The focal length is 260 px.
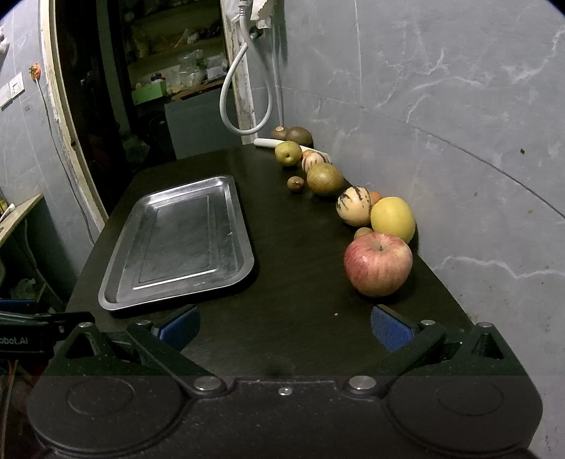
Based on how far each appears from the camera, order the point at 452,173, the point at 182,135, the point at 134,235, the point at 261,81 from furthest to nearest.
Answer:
1. the point at 182,135
2. the point at 261,81
3. the point at 134,235
4. the point at 452,173

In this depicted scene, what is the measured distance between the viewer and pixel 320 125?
528mm

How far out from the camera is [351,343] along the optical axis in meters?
0.217

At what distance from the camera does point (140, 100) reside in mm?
1592

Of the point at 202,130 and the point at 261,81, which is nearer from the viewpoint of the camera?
the point at 261,81

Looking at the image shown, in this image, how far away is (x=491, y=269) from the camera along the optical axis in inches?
7.07

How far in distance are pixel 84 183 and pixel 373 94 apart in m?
1.064

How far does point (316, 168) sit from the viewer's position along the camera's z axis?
1.280 ft

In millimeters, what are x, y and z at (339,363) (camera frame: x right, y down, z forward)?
(45, 103, 204)

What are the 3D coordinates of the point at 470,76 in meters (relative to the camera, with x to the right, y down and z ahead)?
(0.150, -0.134, 0.142)

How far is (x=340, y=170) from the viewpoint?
0.483 metres

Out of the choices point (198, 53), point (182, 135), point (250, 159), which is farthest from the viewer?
point (198, 53)

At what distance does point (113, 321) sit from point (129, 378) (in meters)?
0.267

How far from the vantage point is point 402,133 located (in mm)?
271

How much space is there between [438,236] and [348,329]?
14.2 centimetres

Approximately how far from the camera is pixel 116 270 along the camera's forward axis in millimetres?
306

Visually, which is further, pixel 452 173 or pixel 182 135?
pixel 182 135

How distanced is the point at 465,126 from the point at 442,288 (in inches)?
6.72

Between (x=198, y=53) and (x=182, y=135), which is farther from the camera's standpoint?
(x=198, y=53)

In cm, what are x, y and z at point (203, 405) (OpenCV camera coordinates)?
(-1.8, 3.4, 4.6)

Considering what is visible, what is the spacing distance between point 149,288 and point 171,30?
2.140 metres

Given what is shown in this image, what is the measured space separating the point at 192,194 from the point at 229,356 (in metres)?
0.344

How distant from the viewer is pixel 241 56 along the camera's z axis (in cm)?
65.4
